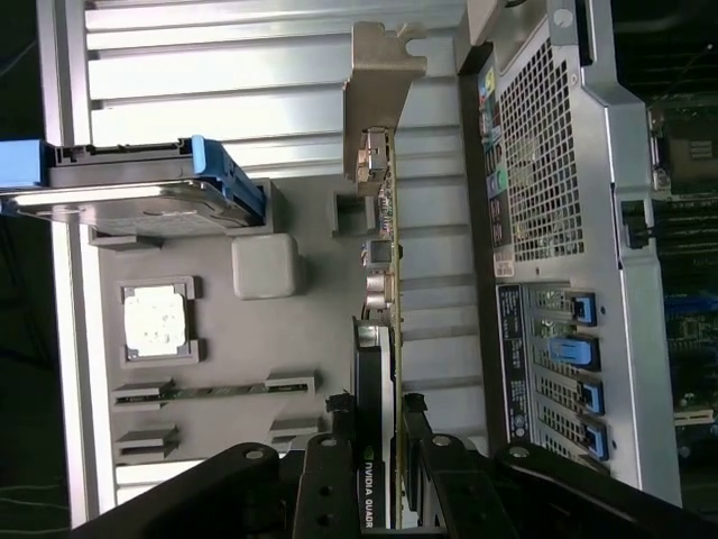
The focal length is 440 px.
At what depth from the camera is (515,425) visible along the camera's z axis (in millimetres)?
328

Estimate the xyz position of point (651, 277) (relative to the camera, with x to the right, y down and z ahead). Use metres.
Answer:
(0.120, 0.001, 0.179)

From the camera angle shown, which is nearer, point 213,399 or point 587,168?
point 587,168

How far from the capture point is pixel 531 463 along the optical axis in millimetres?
97

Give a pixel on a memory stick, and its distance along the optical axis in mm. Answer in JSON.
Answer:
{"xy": [213, 390], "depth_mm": 328}

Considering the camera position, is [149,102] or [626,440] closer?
[626,440]

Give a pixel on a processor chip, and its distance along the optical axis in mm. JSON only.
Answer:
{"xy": [157, 320], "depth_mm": 320}

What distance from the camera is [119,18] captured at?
0.347 m

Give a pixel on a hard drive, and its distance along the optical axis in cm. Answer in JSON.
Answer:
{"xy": [135, 202], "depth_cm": 20.0}

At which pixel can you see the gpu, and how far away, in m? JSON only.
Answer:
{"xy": [384, 336], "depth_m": 0.146}

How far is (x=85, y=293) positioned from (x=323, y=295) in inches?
7.27

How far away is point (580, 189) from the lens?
0.668ft

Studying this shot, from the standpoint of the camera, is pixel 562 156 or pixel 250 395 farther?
pixel 250 395

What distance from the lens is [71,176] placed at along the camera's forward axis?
0.188 metres

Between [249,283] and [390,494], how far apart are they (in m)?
0.107

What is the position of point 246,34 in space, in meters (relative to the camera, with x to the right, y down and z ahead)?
(-0.089, -0.191, 0.348)

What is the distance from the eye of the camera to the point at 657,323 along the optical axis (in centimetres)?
17.8

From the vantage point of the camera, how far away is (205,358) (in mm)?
336

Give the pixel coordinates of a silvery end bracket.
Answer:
[381, 78]

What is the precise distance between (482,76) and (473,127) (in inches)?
1.41

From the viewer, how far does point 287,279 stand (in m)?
0.199

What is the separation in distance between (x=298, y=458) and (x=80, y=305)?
12.12 inches
